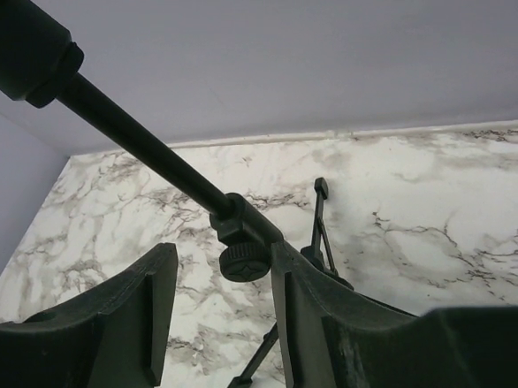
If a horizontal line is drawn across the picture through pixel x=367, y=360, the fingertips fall above it.
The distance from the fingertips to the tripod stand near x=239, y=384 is 17 cm.
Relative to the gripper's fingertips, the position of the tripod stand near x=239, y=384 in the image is lower.
